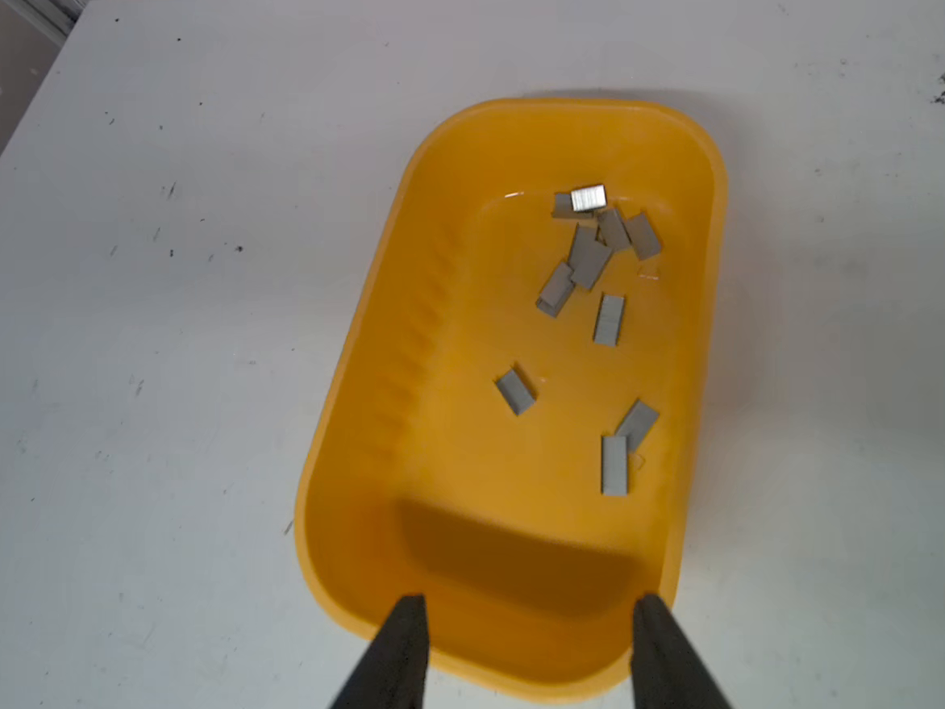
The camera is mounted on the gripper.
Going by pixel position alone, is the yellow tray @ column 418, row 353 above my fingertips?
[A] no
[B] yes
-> [B] yes
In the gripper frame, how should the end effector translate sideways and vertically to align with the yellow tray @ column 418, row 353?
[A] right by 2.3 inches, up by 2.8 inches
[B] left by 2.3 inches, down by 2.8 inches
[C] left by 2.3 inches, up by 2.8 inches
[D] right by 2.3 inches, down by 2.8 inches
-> [B] left by 2.3 inches, down by 2.8 inches
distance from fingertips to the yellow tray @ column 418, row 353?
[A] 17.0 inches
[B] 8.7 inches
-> [B] 8.7 inches
